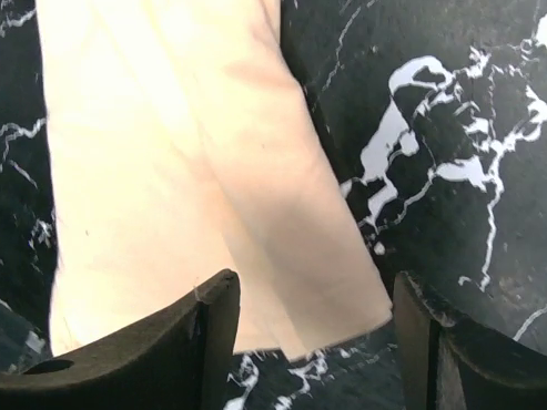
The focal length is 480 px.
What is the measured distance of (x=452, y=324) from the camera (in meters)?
0.092

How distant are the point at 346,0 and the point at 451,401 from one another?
144mm

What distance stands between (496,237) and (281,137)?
0.089 metres

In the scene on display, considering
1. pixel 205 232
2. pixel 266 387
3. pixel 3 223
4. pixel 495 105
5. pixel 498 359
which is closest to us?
pixel 498 359

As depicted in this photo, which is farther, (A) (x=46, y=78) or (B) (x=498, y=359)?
(A) (x=46, y=78)

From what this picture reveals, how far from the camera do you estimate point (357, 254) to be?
0.583ft

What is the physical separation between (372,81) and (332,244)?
6.2cm

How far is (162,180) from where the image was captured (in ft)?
0.671

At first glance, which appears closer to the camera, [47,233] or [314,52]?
[314,52]

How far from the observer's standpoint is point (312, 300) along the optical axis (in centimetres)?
18.2

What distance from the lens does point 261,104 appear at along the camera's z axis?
0.175 m

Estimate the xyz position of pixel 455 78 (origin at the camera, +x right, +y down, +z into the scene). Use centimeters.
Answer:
(6.4, -4.5, 16.4)

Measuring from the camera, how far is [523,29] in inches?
6.04

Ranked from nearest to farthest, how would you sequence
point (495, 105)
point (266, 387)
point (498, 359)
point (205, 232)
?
point (498, 359)
point (495, 105)
point (205, 232)
point (266, 387)

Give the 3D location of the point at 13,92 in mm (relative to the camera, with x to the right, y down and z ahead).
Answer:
(-112, -49, 227)

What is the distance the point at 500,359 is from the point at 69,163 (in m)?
0.186

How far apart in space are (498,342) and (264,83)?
0.407ft

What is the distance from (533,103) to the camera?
157mm

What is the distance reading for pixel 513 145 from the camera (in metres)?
0.163

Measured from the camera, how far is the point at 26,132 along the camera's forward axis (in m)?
0.231

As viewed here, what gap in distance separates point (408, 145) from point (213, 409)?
11.3 cm

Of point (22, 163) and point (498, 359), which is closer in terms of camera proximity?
point (498, 359)

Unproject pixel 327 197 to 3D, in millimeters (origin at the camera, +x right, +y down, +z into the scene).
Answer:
(20, -3, 176)
